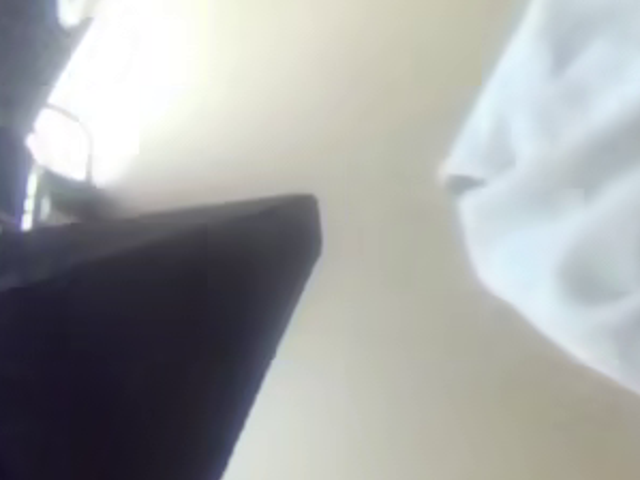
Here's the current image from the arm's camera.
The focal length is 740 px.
> closest to cam between the surface at 101,236 and the surface at 358,436?
surface at 101,236
> I'd like the distance from the camera to the surface at 110,106. (in inches) Leave out the unit.
26.5
> I need to know if the surface at 392,18 is closer than 30 in to the camera. Yes or no?
Yes.
> Kindly provide the distance between the surface at 392,18 and the surface at 101,236. (in inches) Leave out the unit.
14.2
> Does the surface at 230,178 appear deeper in the image than the surface at 467,106? Yes or no?
Yes.
> The surface at 463,416 is how far from the camera, in inches? Leave out the unit.
12.4
> Can you estimate how far the surface at 110,106 is from the surface at 463,416, in inches? Leave out the unit.
18.9
